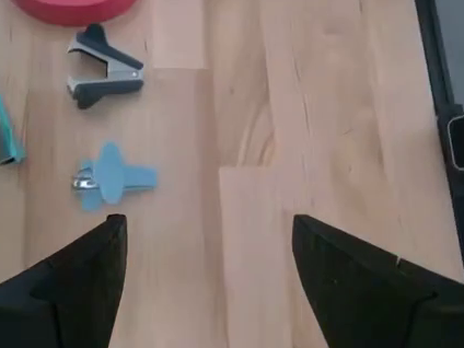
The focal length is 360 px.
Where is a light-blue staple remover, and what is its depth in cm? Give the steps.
Position in the image: (106, 178)
Opposite edges: (101, 150), (122, 196)
Size in pixels = sqrt((122 - 101)^2 + (196 - 150)^2) = 51 px
True size: about 3.0 cm
Distance from the camera = focal length * true size / size in pixels = 360 * 3.0 / 51 = 21.2 cm
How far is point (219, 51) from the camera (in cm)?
28.4
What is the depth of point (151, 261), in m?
0.25
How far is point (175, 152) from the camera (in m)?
0.26
